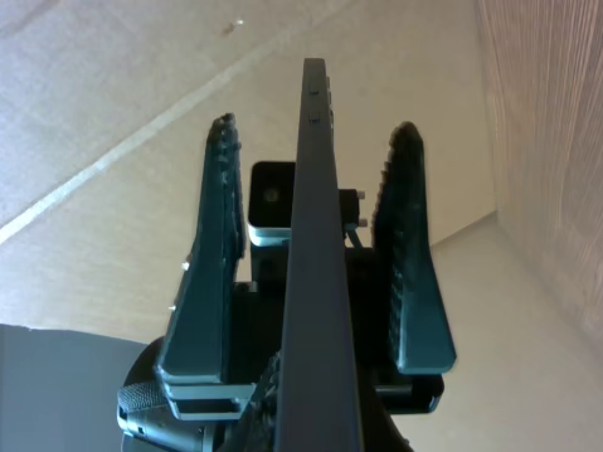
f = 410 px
Relative to the camera, is pixel (x=9, y=112) nearer than pixel (x=210, y=110)? -> yes
Tell me the distance between the camera and pixel (x=95, y=431). Tell me briefly. -> About 219.8cm.
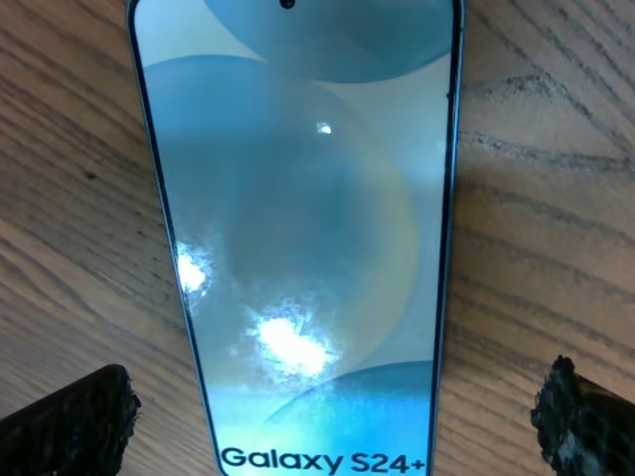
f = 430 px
Relative to the camera, is pixel (x=44, y=331) nearer than pixel (x=576, y=347)? -> no
Tell me the distance between the camera and pixel (x=324, y=118). Tell me briefly. -> About 10.2cm.
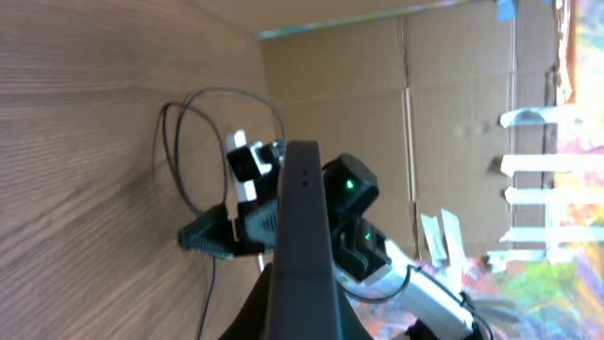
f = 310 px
Relative to the camera, is pixel (x=190, y=94) nearer than pixel (x=146, y=90)? -> no
Tell me the distance between the camera and pixel (x=339, y=130). Tell me briefly. -> About 102.0cm.
